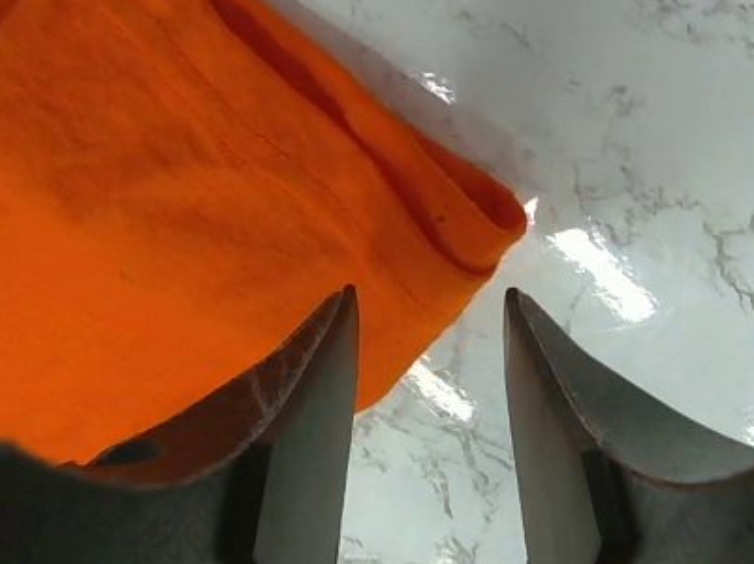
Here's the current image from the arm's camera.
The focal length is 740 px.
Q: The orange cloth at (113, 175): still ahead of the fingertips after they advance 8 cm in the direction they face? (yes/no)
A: No.
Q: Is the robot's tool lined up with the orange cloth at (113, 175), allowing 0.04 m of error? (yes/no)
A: No.
